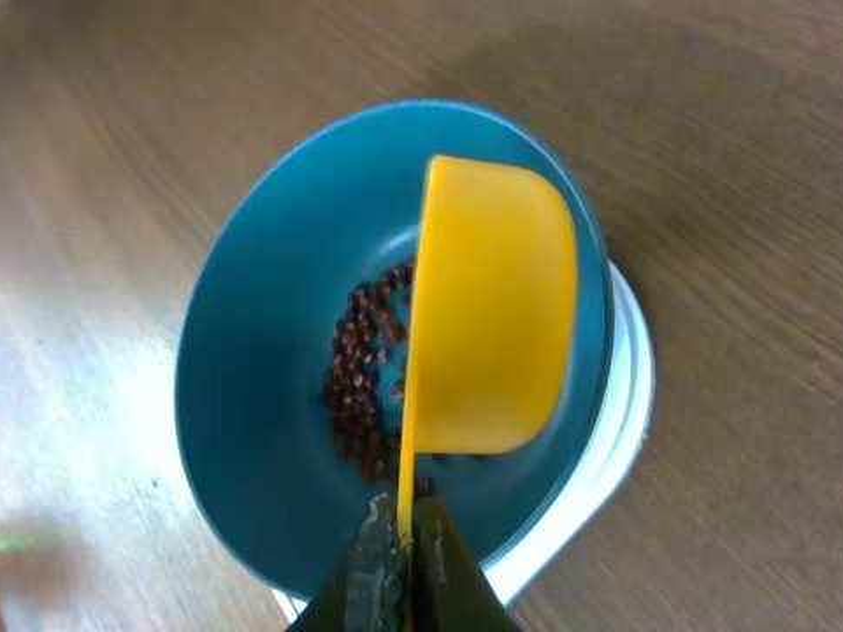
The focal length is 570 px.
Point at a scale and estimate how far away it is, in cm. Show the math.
Location: (619, 432)
Opposite edges: (533, 576), (642, 314)
Apparent size = sqrt((642 - 533)^2 + (576 - 314)^2) = 284 px
Real size: about 11.3 cm
Distance from the camera = focal length * real size / apparent size = 570 * 11.3 / 284 = 22.7 cm
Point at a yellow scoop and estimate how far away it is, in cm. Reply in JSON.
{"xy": [497, 265], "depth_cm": 10.0}
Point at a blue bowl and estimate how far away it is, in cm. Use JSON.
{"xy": [322, 227], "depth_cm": 25.2}
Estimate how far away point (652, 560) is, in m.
0.22
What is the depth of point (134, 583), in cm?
34.6
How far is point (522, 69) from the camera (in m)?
0.31
